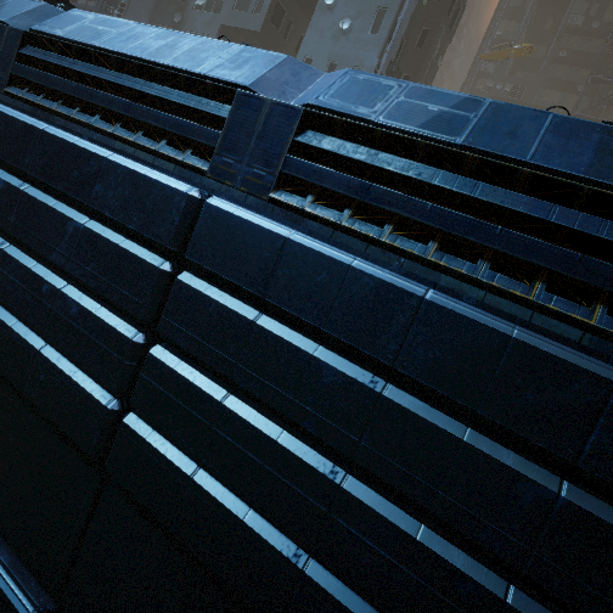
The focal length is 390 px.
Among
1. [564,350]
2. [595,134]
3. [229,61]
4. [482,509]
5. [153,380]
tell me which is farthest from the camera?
[229,61]

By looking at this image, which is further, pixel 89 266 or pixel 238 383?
pixel 89 266

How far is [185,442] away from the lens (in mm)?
4526

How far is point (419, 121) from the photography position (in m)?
3.96

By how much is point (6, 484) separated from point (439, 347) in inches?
265

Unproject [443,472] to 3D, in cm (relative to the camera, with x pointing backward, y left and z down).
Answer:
(-332, -115, 137)

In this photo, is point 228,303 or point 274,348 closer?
point 274,348

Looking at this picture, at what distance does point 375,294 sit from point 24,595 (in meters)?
6.43

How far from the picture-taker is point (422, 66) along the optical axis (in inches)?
896

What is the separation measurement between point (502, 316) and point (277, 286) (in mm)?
2165

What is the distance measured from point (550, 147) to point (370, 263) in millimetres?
2052

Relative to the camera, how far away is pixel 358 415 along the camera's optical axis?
3.64 m

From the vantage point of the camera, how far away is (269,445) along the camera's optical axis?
4055mm

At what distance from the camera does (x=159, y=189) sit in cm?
470

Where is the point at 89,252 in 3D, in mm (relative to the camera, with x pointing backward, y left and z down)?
(-5239, 2839, -734)

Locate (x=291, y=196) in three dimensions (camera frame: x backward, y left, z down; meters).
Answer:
(-4.45, 0.17, -1.29)

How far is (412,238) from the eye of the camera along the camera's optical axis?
4006 millimetres

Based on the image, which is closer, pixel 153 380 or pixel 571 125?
pixel 571 125

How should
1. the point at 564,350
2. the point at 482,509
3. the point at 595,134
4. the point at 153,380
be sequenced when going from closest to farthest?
the point at 564,350, the point at 482,509, the point at 595,134, the point at 153,380

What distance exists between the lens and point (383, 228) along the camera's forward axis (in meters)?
4.14

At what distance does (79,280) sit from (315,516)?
13.7 ft

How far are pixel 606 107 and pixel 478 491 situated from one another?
4618 cm

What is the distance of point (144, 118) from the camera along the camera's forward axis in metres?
5.44
